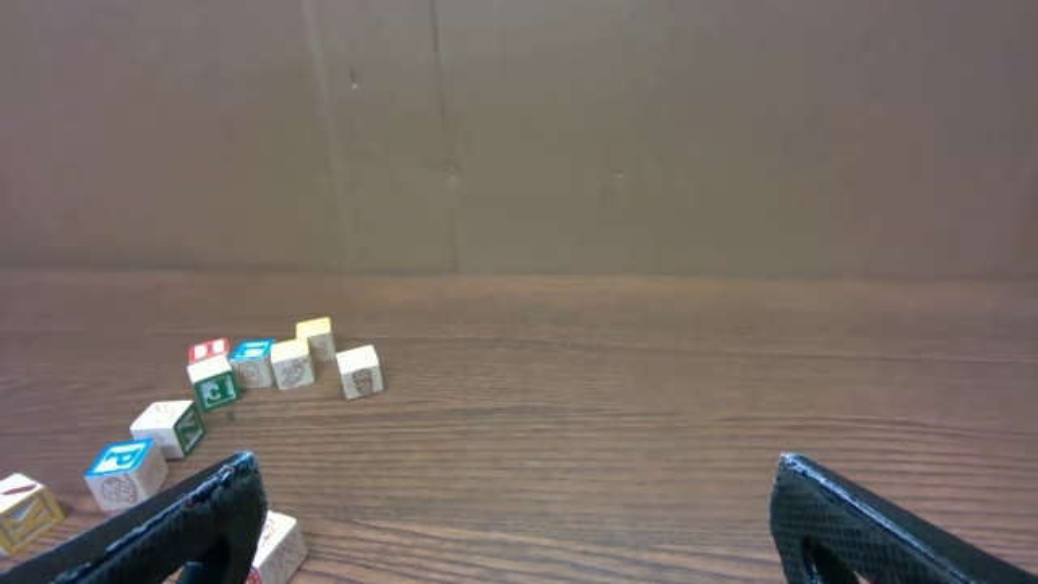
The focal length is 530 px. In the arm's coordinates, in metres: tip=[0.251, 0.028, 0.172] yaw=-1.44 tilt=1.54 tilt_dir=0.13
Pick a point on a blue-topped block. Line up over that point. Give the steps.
Blue-topped block: pixel (125, 471)
Where the gripper would land: below the image
Gap right in the image ≈ -0.253 m
Gap up in the image ≈ 0.172 m
Image right, in the arm's axes = (cos(yaw), sin(yaw)) = (cos(-1.44), sin(-1.44)) = (0.130, -0.991)
Image up, in the arm's axes = (-sin(yaw), cos(yaw)) = (0.991, 0.130)
Move = gap right * image right + gap up * image up = -0.253 * (0.130, -0.991) + 0.172 * (0.991, 0.130) = (0.138, 0.273) m
New position = tip + move = (0.251, 0.028) + (0.138, 0.273) = (0.389, 0.301) m
Length of the move = sqrt(0.138^2 + 0.273^2) = 0.306 m
Lined up to begin with (within 0.02 m)? 0.306 >= 0.02, so no
